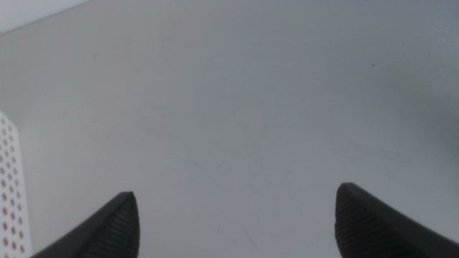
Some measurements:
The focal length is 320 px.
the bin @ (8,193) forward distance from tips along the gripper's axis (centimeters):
19.2
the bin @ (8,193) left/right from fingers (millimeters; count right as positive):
-233
